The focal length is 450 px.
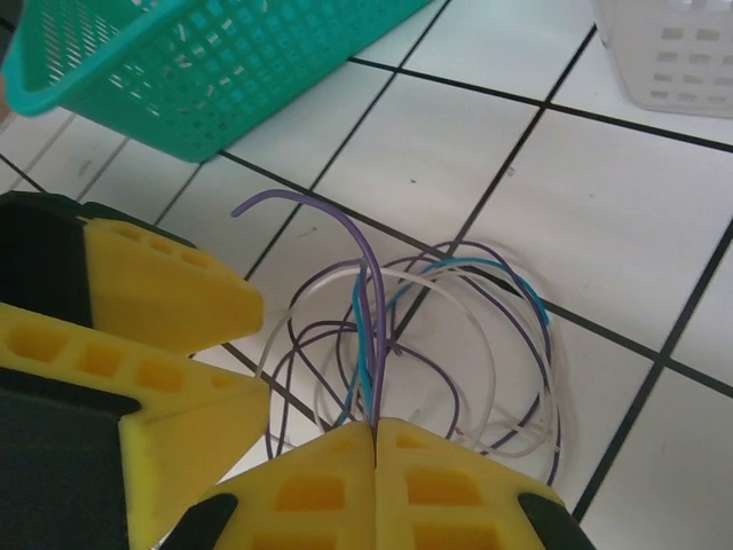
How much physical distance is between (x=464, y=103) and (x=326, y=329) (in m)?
0.150

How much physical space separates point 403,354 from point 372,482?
0.481ft

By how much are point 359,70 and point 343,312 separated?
17.1 cm

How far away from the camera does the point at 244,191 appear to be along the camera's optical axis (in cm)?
29.6

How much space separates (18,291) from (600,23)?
0.223 meters

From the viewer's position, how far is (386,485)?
6.6 cm

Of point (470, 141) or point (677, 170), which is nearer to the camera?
point (677, 170)

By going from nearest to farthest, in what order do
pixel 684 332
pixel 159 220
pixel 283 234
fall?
pixel 684 332
pixel 283 234
pixel 159 220

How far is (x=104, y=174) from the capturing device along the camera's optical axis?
14.31 inches

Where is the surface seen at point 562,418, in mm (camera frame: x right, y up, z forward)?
(78, -55, 178)

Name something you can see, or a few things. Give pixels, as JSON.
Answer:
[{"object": "blue wire", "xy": [360, 332]}, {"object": "purple wire", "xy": [379, 300]}]

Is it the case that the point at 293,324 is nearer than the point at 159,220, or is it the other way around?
the point at 293,324

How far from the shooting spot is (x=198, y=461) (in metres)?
0.097

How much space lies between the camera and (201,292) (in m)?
0.155

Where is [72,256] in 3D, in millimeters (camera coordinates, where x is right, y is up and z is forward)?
(-91, 7, 139)

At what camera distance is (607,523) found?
16.0 cm

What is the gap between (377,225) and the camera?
0.811ft

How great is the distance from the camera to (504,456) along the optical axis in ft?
0.592
